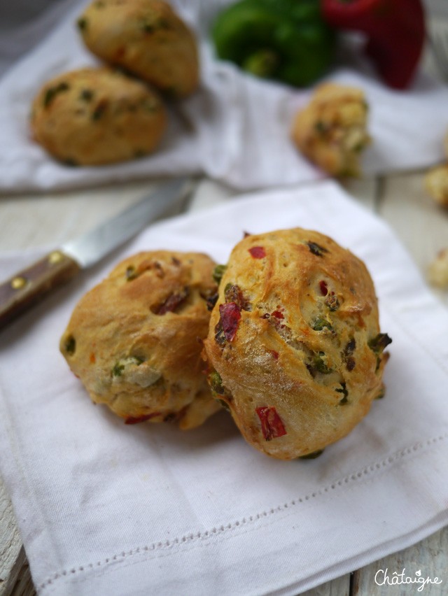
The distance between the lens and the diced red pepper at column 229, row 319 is 0.283 meters.
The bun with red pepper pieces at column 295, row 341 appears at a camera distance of 0.278 meters.
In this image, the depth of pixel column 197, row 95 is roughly 0.518 meters.
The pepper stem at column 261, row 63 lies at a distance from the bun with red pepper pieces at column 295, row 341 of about 0.310 meters.
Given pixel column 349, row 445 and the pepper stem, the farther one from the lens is the pepper stem.
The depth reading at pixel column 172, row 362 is 0.306 meters.
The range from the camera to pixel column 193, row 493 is 0.303 meters.
